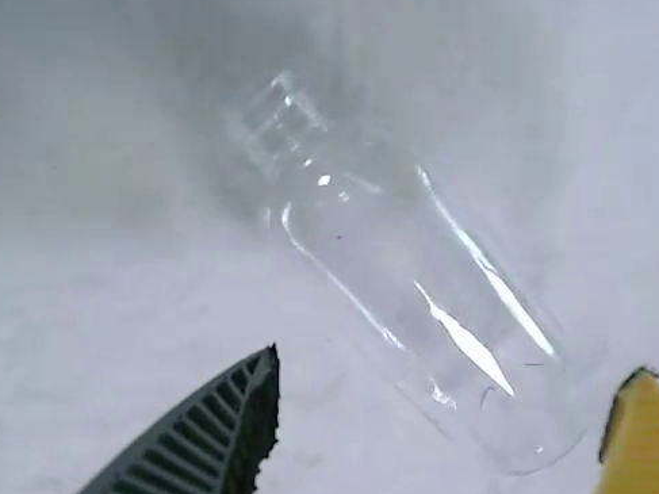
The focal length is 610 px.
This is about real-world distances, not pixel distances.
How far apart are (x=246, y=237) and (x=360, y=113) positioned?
4.4 centimetres

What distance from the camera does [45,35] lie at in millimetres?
127

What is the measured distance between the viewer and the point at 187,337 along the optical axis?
0.149m

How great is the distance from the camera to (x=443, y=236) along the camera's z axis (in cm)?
17.8

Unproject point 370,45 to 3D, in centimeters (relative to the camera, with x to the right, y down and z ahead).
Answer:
(1.0, -5.2, 15.9)

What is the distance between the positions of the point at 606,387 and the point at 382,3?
0.154 meters

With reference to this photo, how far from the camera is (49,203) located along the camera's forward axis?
0.131m

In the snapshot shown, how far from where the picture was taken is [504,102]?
0.594 feet

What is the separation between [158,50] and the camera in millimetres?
137

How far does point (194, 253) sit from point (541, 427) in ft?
0.442

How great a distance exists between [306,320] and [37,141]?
0.076 meters

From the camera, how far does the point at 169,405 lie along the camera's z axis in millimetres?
149

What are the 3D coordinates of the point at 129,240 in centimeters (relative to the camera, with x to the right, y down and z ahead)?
(-4.6, -0.2, 14.0)

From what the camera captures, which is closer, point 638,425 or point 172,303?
point 638,425

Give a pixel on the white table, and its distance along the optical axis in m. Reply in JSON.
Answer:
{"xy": [57, 244], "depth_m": 0.133}

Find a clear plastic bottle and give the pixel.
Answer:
(407,265)

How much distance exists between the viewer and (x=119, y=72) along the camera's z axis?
5.27 inches

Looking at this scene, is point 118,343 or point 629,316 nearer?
point 118,343

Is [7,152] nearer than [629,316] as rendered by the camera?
Yes
